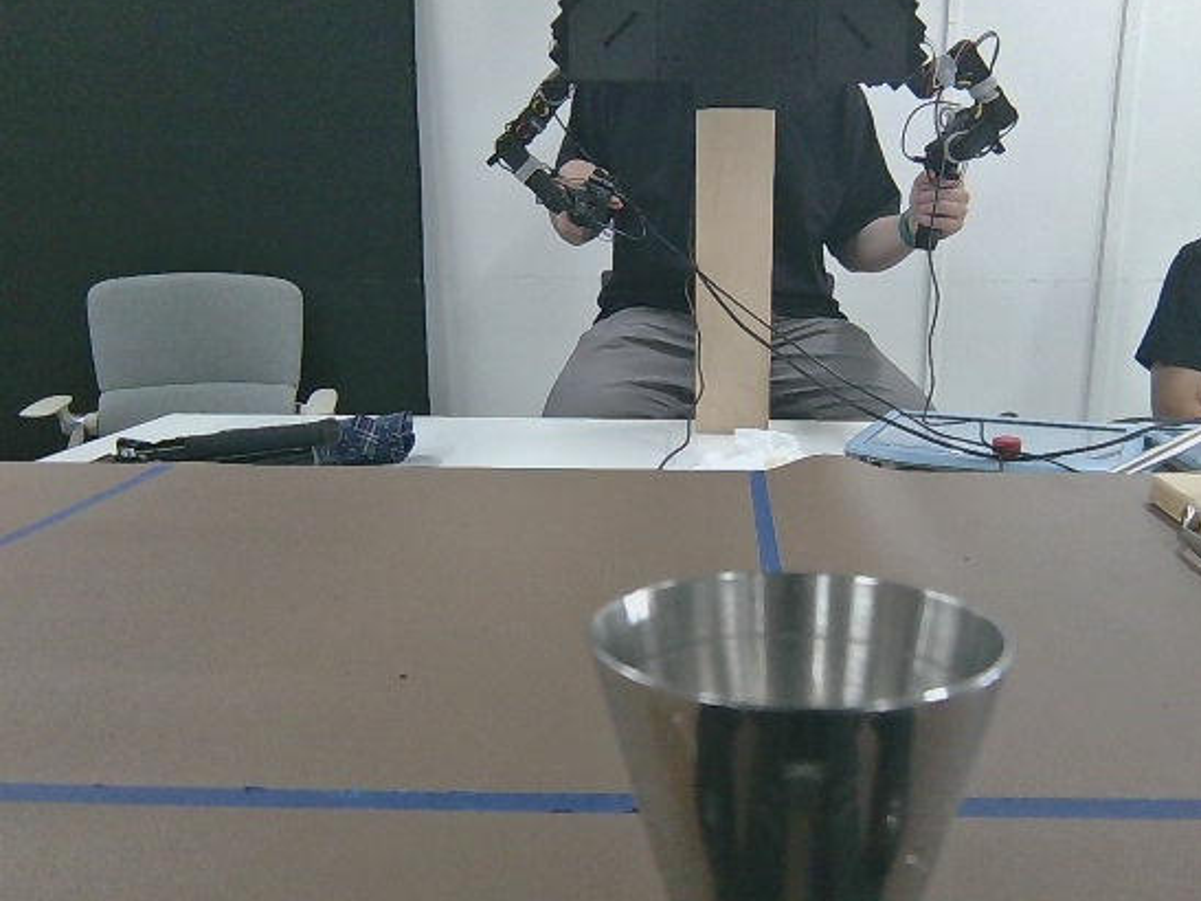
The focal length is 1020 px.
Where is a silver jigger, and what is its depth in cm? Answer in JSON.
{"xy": [802, 715], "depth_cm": 13.6}
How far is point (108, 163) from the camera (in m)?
2.322
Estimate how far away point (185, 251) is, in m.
2.369
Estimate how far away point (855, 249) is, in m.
1.723
